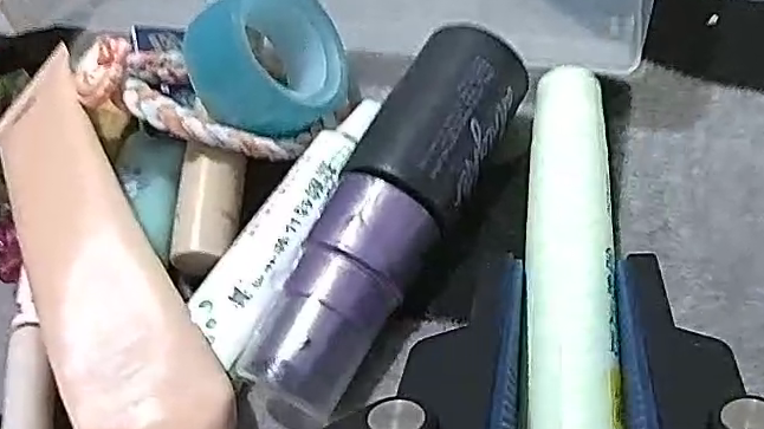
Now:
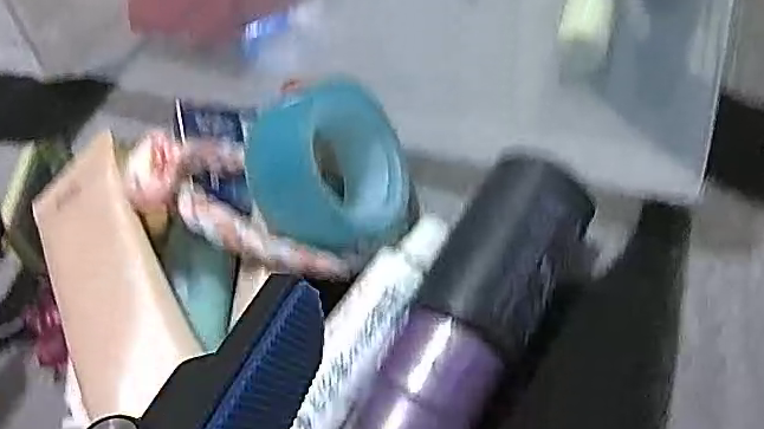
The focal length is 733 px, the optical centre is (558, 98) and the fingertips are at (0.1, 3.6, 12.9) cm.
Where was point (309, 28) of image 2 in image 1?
out of view
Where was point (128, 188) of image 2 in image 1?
[78, 89]
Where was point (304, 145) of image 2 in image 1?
[240, 33]
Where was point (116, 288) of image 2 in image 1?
[63, 187]
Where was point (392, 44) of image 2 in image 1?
out of view
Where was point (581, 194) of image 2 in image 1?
[516, 66]
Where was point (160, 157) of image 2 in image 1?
[106, 52]
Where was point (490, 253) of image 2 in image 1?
[420, 117]
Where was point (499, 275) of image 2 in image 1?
[428, 136]
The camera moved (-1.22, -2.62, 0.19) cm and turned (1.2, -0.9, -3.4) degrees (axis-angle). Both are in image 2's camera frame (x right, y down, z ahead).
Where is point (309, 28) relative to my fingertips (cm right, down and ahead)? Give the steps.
Match in image 1: out of view, so can't triangulate
Depth by eye ≈ 17.6 cm
Right of the camera ≈ -6.3 cm
Down from the camera ≈ -1.8 cm
Offset = (right, down, depth) - fingertips = (-6.3, -1.8, 17.6) - (0.1, 3.6, 12.9) = (-6.4, -5.4, 4.7) cm
Would the fingertips close on that exact spot? no
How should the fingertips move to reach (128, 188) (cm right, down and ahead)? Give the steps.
Match in image 1: (78, 89)
Lens distortion: too large to triangulate
Depth by eye ≈ 14.8 cm
Right of the camera ≈ -10.0 cm
Down from the camera ≈ 2.1 cm
Offset = (right, down, depth) - fingertips = (-10.0, 2.1, 14.8) - (0.1, 3.6, 12.9) = (-10.1, -1.5, 1.9) cm
Would the fingertips close on that exact spot? no
